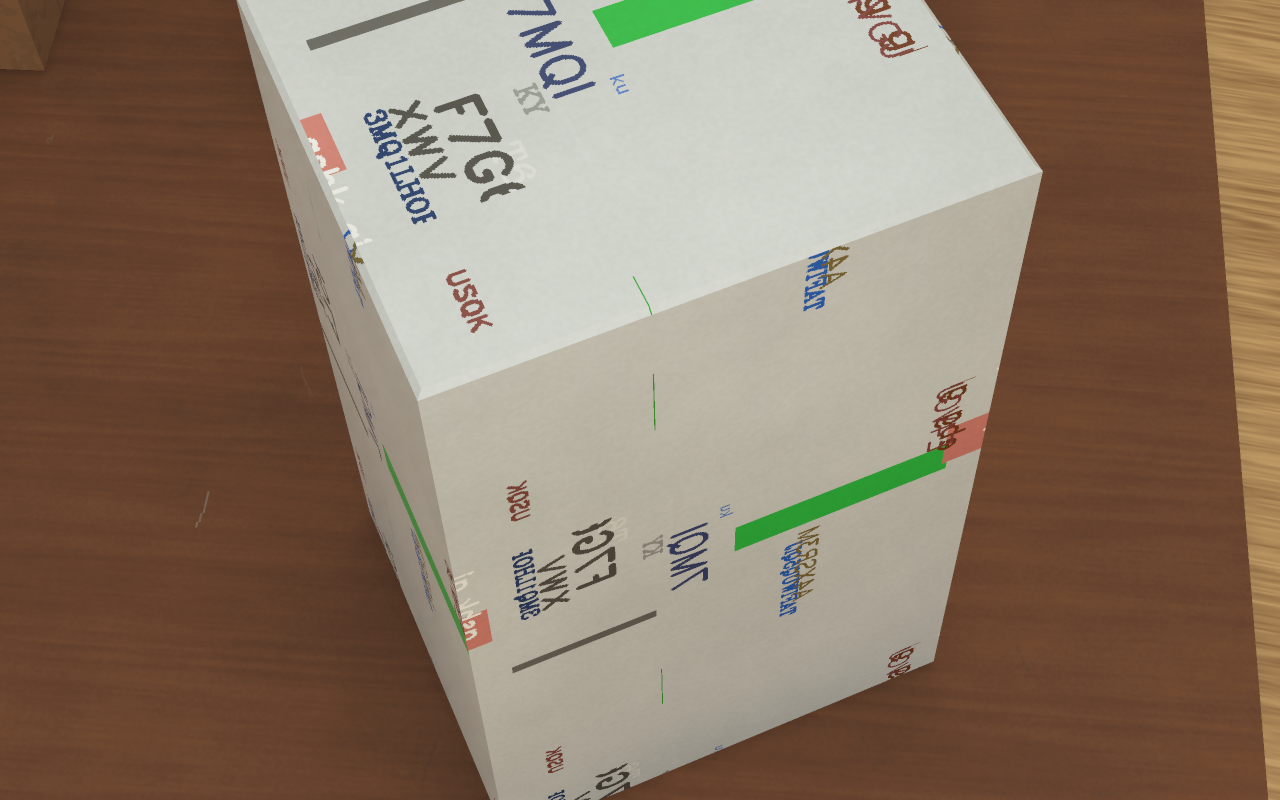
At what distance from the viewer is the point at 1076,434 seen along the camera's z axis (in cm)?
37.7

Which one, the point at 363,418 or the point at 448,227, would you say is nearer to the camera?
the point at 448,227

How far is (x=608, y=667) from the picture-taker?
30.1 cm

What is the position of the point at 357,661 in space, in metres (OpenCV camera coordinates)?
(-0.048, 0.044, 0.355)

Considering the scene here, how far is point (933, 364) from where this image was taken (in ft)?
0.88

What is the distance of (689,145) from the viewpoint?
245 millimetres

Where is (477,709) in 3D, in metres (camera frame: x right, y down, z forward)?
(-0.023, 0.044, 0.300)

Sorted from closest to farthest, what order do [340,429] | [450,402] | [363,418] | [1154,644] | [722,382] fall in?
[450,402], [722,382], [363,418], [1154,644], [340,429]

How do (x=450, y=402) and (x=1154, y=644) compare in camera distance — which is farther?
(x=1154, y=644)

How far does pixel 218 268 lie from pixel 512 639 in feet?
0.48

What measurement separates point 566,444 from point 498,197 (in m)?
0.03

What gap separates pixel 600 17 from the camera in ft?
0.84

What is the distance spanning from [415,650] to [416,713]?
0.038 feet

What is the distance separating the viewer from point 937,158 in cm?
24.3

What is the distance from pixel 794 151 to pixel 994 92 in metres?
0.19

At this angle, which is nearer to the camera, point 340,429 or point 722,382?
point 722,382

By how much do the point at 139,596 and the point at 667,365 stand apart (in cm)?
15.5

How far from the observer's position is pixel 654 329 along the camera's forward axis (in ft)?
0.77

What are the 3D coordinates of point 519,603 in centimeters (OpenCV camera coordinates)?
(-1.6, 2.7, 27.4)

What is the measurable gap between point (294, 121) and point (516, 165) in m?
0.03

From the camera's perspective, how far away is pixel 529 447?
0.802 feet

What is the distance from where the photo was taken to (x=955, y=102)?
0.25 meters

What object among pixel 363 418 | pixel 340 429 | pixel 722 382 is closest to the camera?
pixel 722 382
